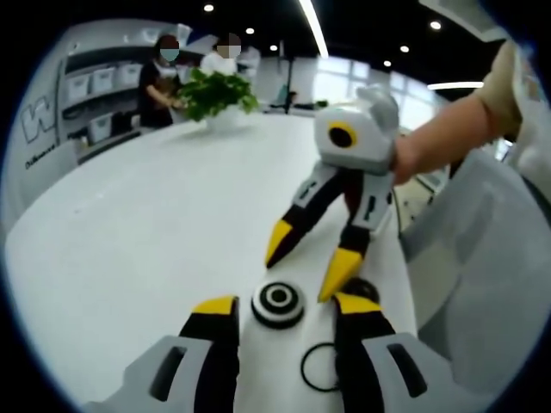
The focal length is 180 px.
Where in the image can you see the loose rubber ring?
(302,369)

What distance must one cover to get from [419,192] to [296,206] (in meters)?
2.90

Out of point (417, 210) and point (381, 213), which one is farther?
point (417, 210)

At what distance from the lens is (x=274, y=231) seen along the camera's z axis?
18.2cm

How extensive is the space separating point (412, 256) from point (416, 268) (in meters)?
0.02

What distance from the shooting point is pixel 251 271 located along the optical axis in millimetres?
178

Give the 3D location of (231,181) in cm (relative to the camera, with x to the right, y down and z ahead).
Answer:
(-9.7, -5.7, 33.7)

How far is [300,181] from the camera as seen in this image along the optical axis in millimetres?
356

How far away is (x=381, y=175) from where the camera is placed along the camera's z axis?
158mm

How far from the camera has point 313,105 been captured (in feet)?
11.08

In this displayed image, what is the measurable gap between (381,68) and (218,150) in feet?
17.14

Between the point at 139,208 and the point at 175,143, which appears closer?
the point at 139,208

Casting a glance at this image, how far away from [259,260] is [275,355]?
10.3cm

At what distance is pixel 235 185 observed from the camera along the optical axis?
0.32 metres

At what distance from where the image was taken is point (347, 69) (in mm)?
3446

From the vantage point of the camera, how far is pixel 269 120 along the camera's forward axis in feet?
3.70

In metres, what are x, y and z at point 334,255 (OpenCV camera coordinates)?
(0.043, 0.036, 0.143)

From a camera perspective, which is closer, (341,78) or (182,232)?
(182,232)
